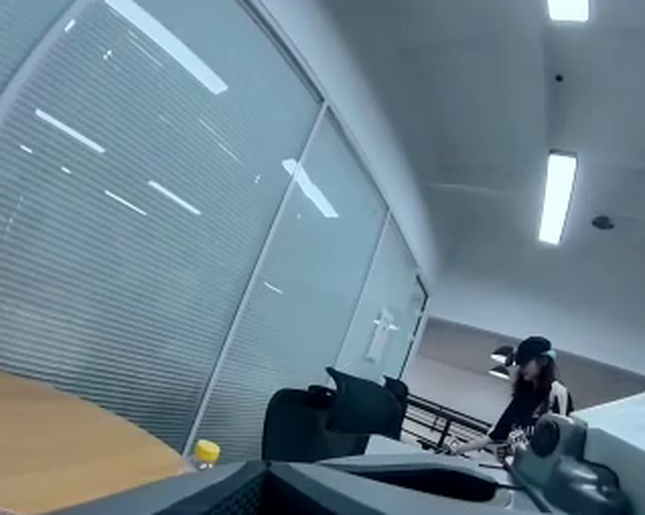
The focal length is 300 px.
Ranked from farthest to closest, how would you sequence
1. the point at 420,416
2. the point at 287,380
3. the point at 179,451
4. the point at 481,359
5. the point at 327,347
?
1. the point at 481,359
2. the point at 420,416
3. the point at 327,347
4. the point at 287,380
5. the point at 179,451

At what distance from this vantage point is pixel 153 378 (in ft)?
3.165

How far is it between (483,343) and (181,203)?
14.680 ft

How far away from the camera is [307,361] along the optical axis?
5.868 ft

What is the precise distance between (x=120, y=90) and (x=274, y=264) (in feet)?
3.106

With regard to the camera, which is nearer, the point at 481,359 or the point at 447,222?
the point at 447,222

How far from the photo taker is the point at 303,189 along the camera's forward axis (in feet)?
5.091

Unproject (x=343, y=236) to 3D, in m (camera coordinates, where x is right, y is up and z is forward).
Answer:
(0.132, 0.133, 1.934)

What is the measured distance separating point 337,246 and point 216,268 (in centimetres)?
89.2

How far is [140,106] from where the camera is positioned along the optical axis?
85.5 cm

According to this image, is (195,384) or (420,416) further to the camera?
(420,416)

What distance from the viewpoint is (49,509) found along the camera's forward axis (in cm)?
23.8

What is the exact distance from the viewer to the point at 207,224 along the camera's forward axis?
44.01 inches

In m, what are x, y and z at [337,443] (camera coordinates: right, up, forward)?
(0.060, -0.535, 0.794)

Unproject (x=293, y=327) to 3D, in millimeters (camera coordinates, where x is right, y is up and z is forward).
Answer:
(-155, -378, 1626)

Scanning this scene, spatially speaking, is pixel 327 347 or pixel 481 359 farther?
pixel 481 359

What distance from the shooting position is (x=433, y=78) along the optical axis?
94.63 inches

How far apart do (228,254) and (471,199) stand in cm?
311.8

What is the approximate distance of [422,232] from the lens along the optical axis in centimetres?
312.4

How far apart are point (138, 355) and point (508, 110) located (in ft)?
10.037

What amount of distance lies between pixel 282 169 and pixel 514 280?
3.405m

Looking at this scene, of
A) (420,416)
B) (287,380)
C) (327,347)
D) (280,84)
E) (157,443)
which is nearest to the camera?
(157,443)

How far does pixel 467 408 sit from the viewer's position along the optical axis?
13.894ft
